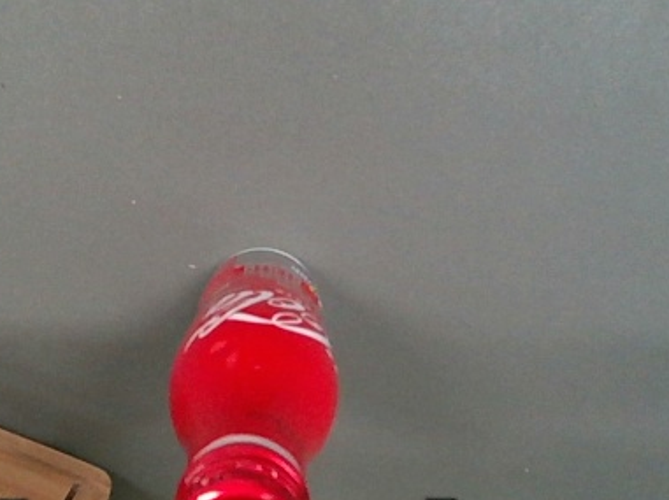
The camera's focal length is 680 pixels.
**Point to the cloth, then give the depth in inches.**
Not visible.

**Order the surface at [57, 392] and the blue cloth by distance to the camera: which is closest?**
No blue cloth in this image.

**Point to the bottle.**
[250, 400]

